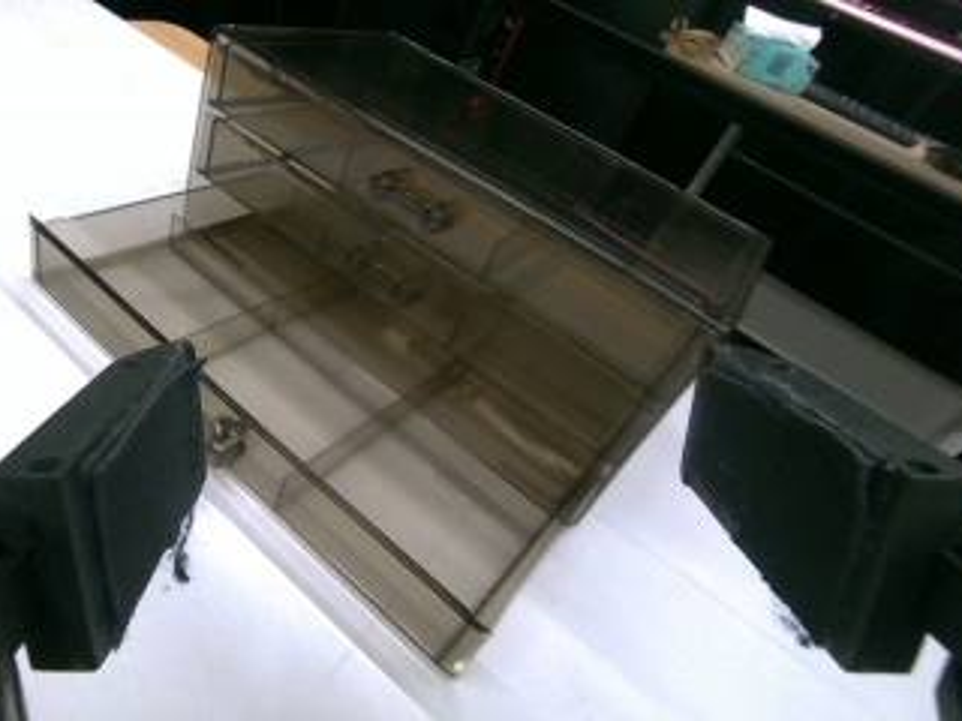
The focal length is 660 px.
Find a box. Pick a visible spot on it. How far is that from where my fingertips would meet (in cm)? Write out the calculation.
Where the fingertips would meet: pixel (444, 398), depth ≈ 11.2 cm
Box: pixel (449, 292), depth ≈ 25.3 cm
Forward = object depth - fingertip depth = 25.3 - 11.2 = 14.1 cm
Right of the fingertips ≈ 1.3 cm
Down from the fingertips ≈ -3.2 cm
Total distance = sqrt(forward^2 + right^2 + down^2) = sqrt(14.1^2 + 1.3^2 + (-3.2)^2) = 14.5 cm
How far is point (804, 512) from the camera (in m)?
0.08
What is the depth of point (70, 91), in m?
0.41
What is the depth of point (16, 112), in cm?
36.6
